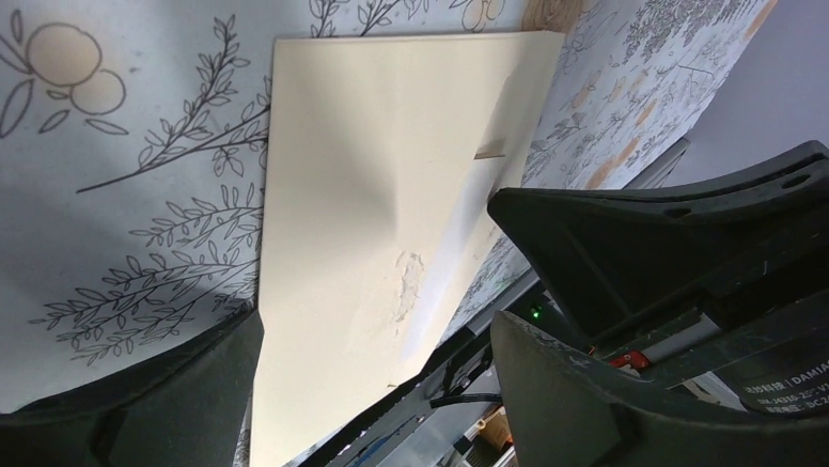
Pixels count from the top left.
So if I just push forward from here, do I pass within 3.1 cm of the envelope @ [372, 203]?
yes
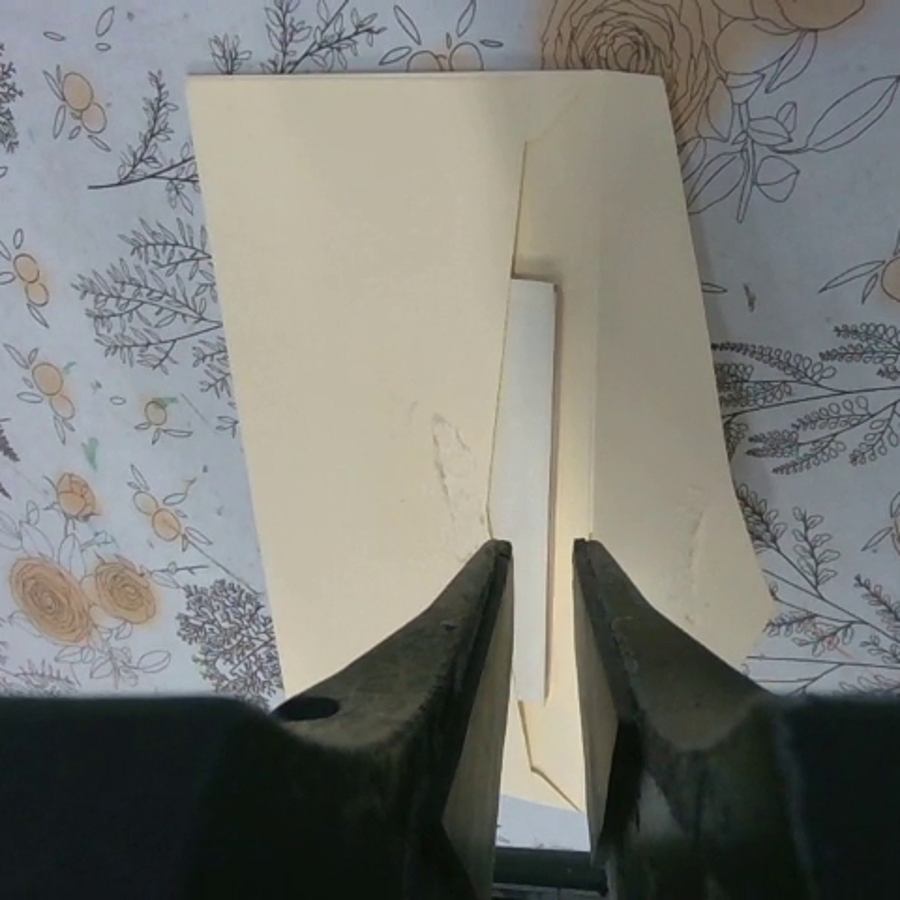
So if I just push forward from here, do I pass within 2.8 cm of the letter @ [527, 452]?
no
